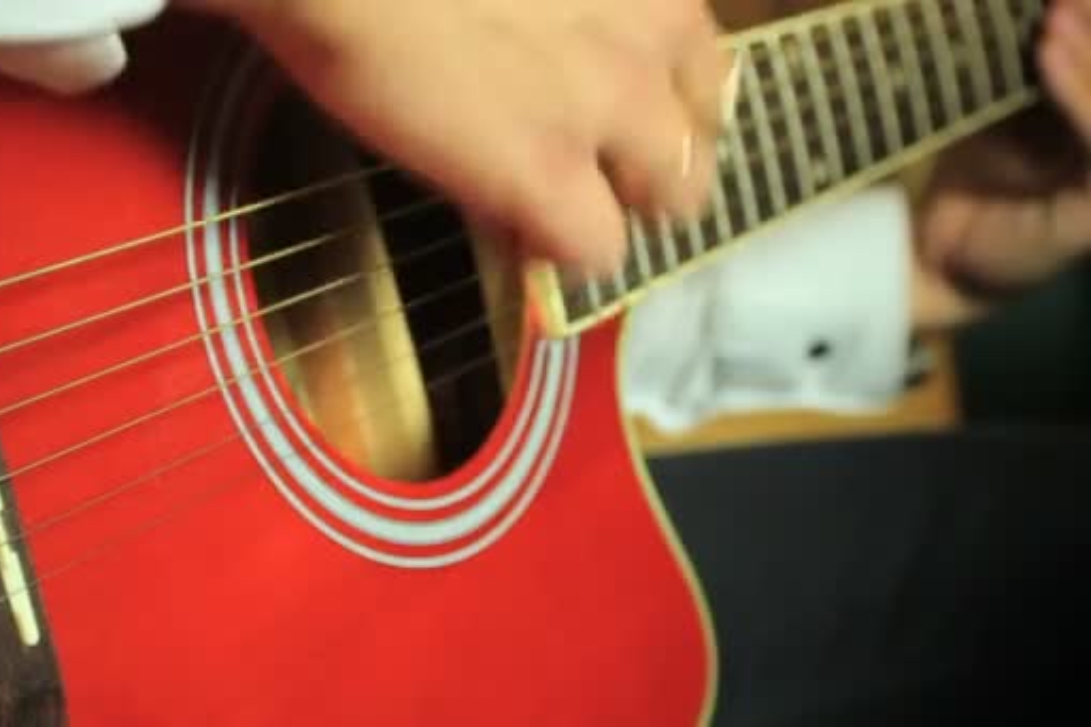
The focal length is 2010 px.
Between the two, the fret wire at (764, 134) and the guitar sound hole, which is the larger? The guitar sound hole is physically larger.
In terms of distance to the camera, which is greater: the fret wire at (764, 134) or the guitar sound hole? The fret wire, it's more distant.
